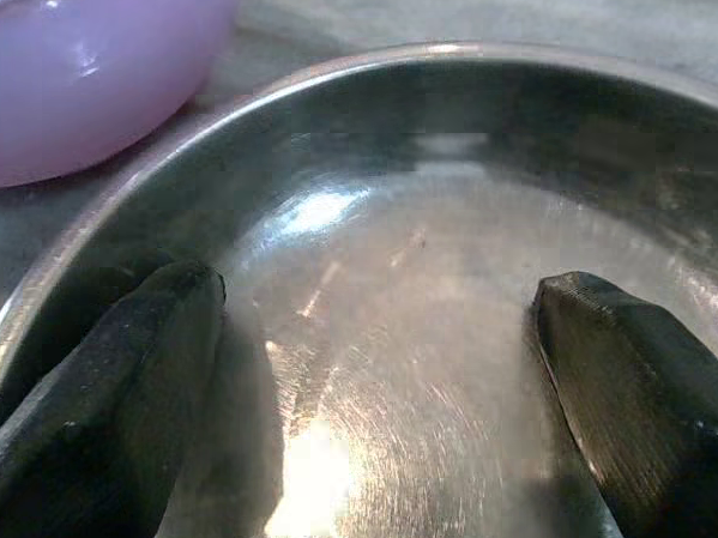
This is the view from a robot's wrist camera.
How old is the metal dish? I can't tell the metal dish's age from a photo.
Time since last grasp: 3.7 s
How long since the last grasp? It has been 3.7 s since the last grasp.
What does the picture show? Two dark gripper fingers reach over a shiny, empty-looking round metal dish on a grey surface, with a smooth light purple object at the top left.
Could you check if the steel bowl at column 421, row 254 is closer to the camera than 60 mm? No.
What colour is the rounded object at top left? Light purple
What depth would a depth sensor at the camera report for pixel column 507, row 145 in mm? 117
